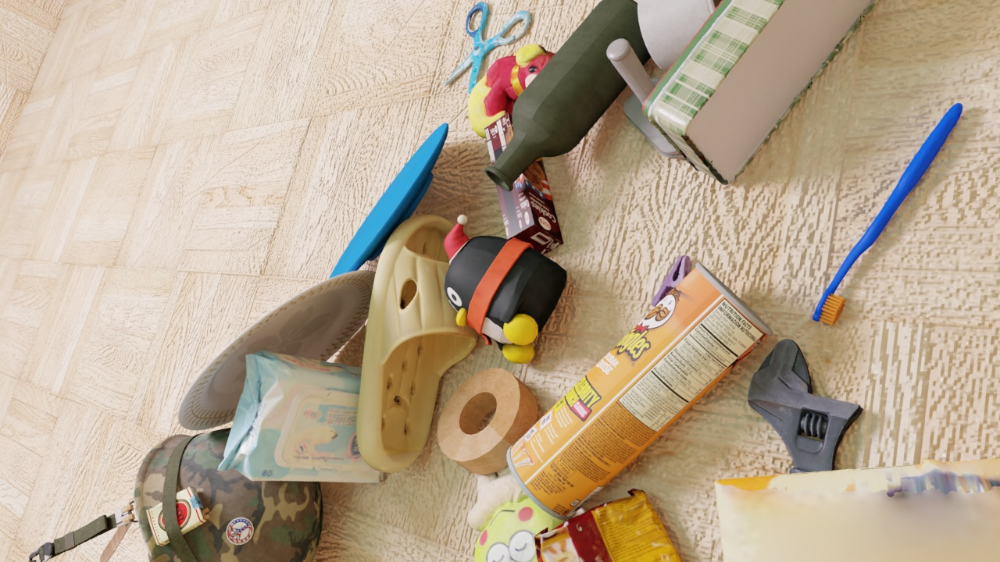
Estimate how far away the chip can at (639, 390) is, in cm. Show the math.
Edges: (529, 496), (738, 297)
Physical span parallel to the image plane ≈ 22.5 cm
Span in the image = √((738 − 529)² + (496 − 297)²) = 289 px
Focal length ≈ 720 px
Depth = focal length × physical span / span in the image = 720 × 22.5 / 289 = 56.1 cm
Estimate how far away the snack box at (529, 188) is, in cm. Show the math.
Edges: (505, 113), (540, 252)
Physical span parallel to the image plane ≈ 14.4 cm
Span in the image = √((540 − 505)² + (252 − 113)²) = 143 px
Depth = focal length × physical span / span in the image = 720 × 14.4 / 143 = 72.5 cm
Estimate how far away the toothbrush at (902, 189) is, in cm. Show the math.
Edges: (953, 104), (820, 322)
Physical span parallel to the image plane ≈ 18.2 cm
Span in the image = √((953 − 820)² + (322 − 104)²) = 255 px
Depth = focal length × physical span / span in the image = 720 × 18.2 / 255 = 51.4 cm
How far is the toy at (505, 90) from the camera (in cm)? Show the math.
Edges: (539, 44), (474, 131)
Physical span parallel to the image plane ≈ 11.7 cm
Span in the image = √((539 − 474)² + (131 − 44)²) = 109 px
Depth = focal length × physical span / span in the image = 720 × 11.7 / 109 = 77.3 cm
